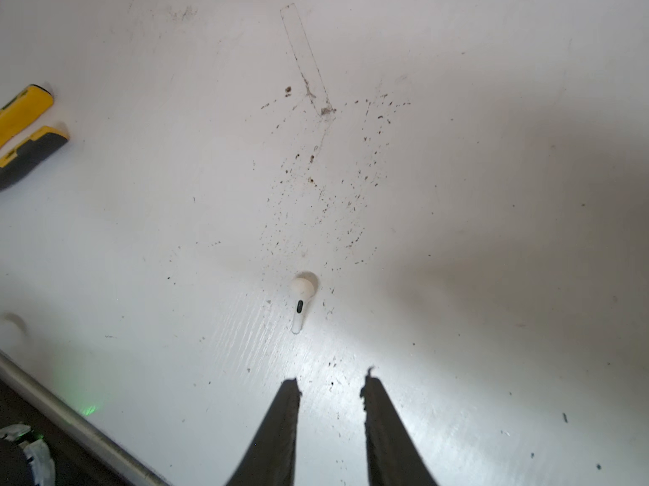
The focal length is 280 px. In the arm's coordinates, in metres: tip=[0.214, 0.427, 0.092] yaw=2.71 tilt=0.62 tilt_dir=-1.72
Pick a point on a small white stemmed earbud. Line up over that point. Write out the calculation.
Small white stemmed earbud: at (301, 287)
Spot straight below the gripper: (353, 337)
Offset right in the picture ≈ -0.030 m
Offset up in the picture ≈ 0.029 m
Picture right, in the arm's axes = (cos(yaw), sin(yaw)) = (cos(2.71), sin(2.71)) = (-0.908, 0.418)
Picture up, in the arm's axes = (-sin(yaw), cos(yaw)) = (-0.418, -0.908)
Move = offset right × picture right + offset up × picture up = -0.030 × (-0.908, 0.418) + 0.029 × (-0.418, -0.908) = (0.015, -0.039) m
Target = tip + move = (0.214, 0.427) + (0.015, -0.039) = (0.229, 0.388) m
Length of the move = √(0.015² + (-0.039)²) = 0.042 m
Lined up already (within 0.02 m)? 0.042 ≥ 0.02, so no
